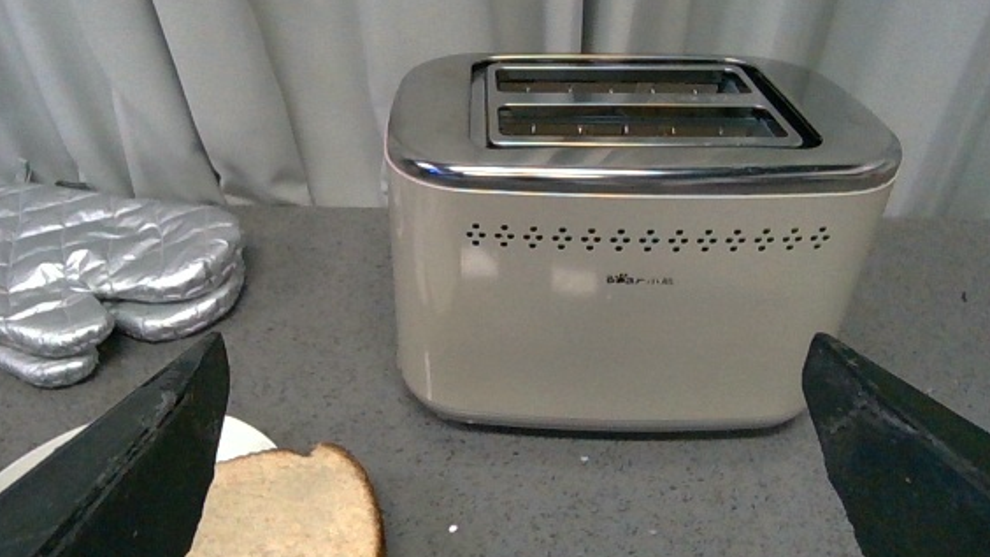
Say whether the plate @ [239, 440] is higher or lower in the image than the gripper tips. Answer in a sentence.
In the image, the plate @ [239, 440] appears lower than the gripper tips.

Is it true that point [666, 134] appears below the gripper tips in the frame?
No.

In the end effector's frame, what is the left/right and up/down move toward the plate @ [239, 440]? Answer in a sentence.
To center the plate @ [239, 440] on the tool axis, the gripper moves 4.9 inches to the left and 9.8 inches down.

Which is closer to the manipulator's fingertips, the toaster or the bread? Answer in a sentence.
Checking the toaster against the bread, the one nearer my gripper is the toaster.

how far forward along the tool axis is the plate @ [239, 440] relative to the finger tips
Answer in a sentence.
Only counting the approach direction, the plate is forward of the fingertip plane by 7.7 inches.

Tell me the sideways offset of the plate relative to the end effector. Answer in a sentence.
The sideways correction needed to align the end effector with the plate is 4.9 inches to the left.

